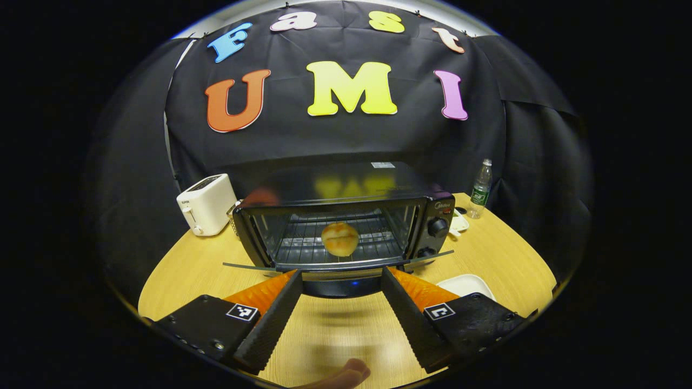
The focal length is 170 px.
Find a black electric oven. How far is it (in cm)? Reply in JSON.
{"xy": [346, 183], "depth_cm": 26.5}
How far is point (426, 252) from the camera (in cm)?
25.5
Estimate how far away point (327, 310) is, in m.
0.23
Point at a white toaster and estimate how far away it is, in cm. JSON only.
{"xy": [208, 204], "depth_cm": 36.7}
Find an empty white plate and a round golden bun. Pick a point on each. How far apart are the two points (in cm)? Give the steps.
Empty white plate: pixel (465, 282), depth: about 23.9 cm
Round golden bun: pixel (339, 239), depth: about 28.3 cm
Offset in the image plane: about 27.2 cm
Depth offset = 28.3 - 23.9 = 4.4 cm
Distance = sqrt(offset in the image plane^2 + depth offset^2) = sqrt(27.2^2 + 4.4^2) = 27.6 cm
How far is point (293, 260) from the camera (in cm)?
29.2
